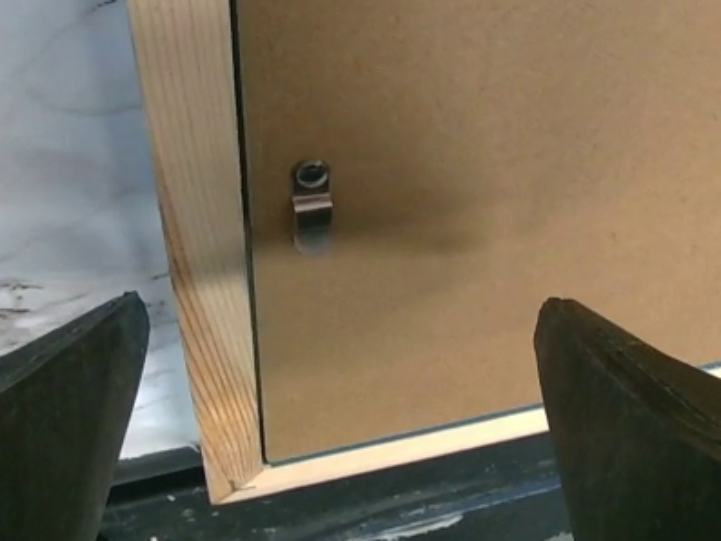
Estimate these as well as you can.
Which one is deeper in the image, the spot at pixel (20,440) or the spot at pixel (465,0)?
Probably the spot at pixel (465,0).
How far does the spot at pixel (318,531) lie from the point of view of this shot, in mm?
285mm.
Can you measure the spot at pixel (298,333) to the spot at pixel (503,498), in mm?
They're about 174mm apart.
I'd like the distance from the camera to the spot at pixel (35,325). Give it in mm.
The camera is 166mm from the spot at pixel (35,325).
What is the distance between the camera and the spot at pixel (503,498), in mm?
308mm from the camera.
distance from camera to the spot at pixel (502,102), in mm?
The depth is 148mm.
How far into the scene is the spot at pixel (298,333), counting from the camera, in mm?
Approximately 175mm.
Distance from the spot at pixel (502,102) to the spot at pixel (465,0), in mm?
I get 25mm.
